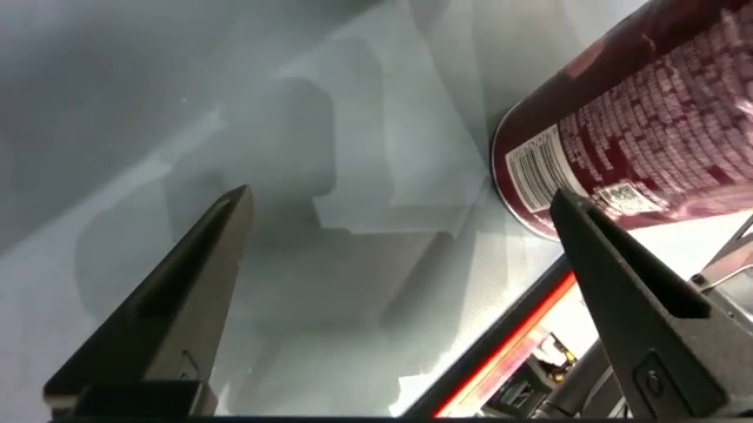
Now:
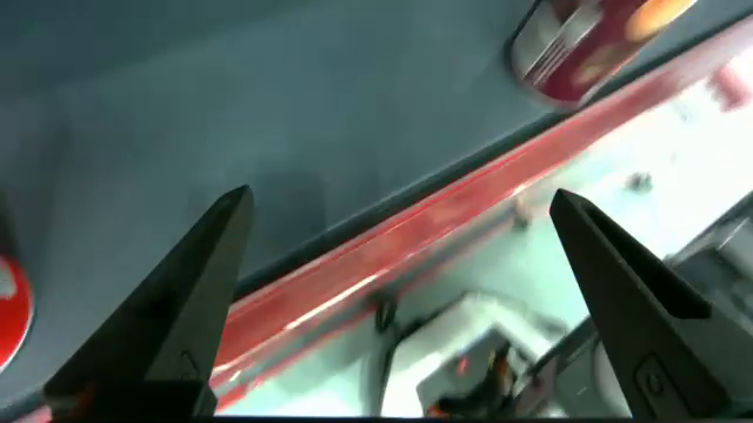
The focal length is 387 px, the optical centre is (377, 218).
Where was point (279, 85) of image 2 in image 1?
hidden
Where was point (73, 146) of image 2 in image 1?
out of view
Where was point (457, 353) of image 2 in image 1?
hidden
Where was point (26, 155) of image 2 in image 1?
out of view
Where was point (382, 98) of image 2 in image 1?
[304, 291]
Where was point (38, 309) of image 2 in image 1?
out of view
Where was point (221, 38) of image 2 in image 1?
[33, 246]
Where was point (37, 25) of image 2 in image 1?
out of view
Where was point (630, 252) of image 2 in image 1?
on the gripper
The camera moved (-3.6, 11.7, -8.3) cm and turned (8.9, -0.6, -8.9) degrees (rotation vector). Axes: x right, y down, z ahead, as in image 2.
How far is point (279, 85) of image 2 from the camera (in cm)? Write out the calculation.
Same point in image 1: hidden, so can't triangulate
Depth ~ 21.9 cm
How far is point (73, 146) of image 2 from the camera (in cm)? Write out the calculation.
Same point in image 1: out of view, so can't triangulate
Depth ~ 19.0 cm
